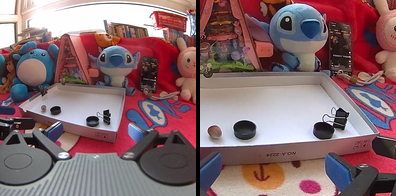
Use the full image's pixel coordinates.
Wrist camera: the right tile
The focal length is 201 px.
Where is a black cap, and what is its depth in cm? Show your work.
Pixel: (244, 129)
Edge pixels: (233, 130), (256, 130)
Span in the image = 256 - 233 = 23 px
Real span ~ 3.3 cm
Depth = focal length * real span / span in the image = 201 * 3.3 / 23 = 28.8 cm
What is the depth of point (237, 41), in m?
0.398
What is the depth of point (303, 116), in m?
0.347
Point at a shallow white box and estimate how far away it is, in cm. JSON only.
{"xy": [249, 152], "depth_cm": 23.1}
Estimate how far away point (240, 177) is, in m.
0.227
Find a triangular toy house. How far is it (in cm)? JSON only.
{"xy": [224, 44], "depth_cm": 39.4}
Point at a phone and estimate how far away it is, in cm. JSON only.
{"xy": [340, 47], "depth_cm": 54.2}
